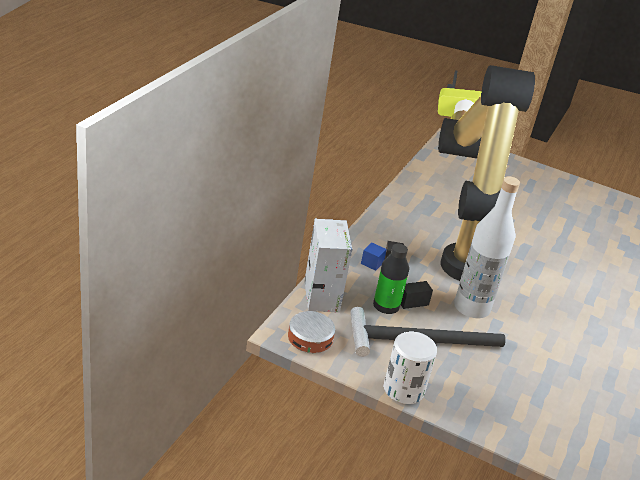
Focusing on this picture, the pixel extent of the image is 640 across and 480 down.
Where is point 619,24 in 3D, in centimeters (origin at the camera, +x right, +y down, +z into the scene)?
(163.5, -117.7, 473.9)

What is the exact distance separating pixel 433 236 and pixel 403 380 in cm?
54.3

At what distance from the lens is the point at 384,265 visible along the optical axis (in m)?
1.659

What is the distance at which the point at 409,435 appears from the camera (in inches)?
101.60

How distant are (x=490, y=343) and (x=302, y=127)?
3.307 ft

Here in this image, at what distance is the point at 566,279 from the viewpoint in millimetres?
1884

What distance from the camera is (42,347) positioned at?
2.663 metres

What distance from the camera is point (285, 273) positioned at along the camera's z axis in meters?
2.775

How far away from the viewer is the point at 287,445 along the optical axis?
97.83 inches

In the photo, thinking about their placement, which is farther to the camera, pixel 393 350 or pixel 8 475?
pixel 8 475

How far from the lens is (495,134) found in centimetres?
170.1

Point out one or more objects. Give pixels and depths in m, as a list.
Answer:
- block (416,295): 1.714 m
- can (311,332): 1.577 m

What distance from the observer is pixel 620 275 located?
6.318 feet

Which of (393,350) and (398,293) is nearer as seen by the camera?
(393,350)

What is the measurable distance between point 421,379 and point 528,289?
46.7cm

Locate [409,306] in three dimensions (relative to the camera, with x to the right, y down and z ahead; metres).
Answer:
(0.178, 0.132, 1.726)

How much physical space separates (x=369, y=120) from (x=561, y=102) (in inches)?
36.47

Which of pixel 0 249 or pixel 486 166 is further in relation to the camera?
pixel 0 249
